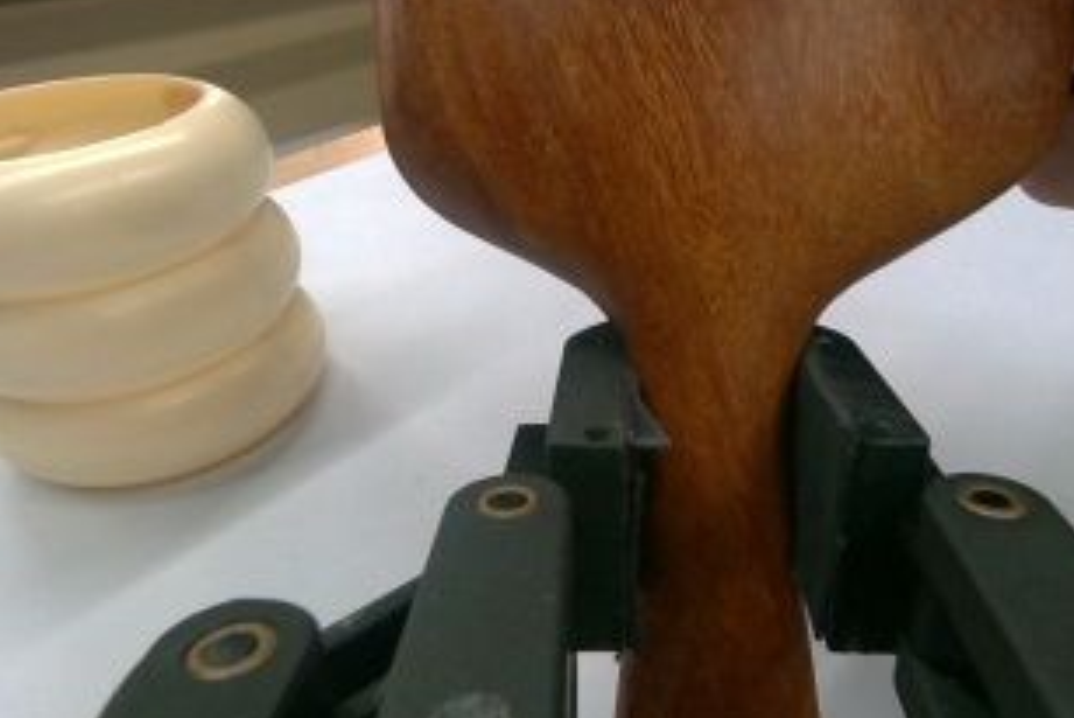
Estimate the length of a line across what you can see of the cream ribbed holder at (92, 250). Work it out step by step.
Physical span ≈ 12.7 cm
Edge pixels: (42, 84), (155, 478)
Span in pixels = √((155 - 42)² + (478 - 84)²) = 410 px
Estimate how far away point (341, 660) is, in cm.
6.6
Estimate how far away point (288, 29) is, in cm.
150.2
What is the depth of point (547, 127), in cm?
7.9
